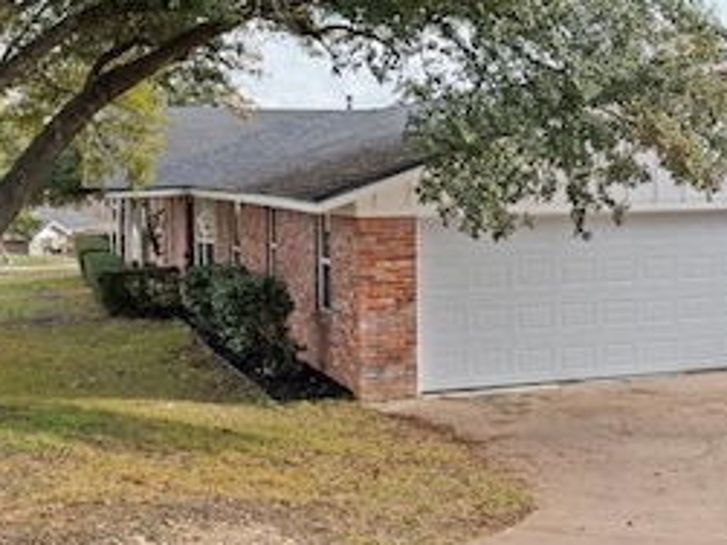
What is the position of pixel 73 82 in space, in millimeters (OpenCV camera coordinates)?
(-4268, -2841, 18473)

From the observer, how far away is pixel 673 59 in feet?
32.9

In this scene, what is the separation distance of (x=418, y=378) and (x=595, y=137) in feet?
14.7

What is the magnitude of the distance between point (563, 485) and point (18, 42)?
8.84 metres

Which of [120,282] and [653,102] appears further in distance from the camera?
[120,282]

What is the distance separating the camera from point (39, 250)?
66615 millimetres

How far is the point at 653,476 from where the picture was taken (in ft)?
32.0

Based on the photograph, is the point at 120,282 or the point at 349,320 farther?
the point at 120,282

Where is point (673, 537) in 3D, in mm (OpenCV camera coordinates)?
(1984, 1692, 7699)

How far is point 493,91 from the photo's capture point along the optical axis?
9995mm

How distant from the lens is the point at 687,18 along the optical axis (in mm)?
10232

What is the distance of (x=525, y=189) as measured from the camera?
1035 cm

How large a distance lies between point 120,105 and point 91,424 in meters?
12.0

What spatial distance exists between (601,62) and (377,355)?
15.5ft

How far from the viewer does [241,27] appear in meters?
11.6

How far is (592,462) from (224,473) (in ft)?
10.6

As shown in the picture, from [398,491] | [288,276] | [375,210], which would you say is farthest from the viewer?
[288,276]

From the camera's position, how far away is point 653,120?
32.9 ft

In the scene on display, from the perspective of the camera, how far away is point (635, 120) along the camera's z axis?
1009 cm

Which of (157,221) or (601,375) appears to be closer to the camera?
(601,375)

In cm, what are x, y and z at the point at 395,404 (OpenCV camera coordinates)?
(36, 141, 1321)

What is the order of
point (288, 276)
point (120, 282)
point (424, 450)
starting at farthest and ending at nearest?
point (120, 282), point (288, 276), point (424, 450)

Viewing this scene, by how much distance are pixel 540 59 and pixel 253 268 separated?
965 centimetres
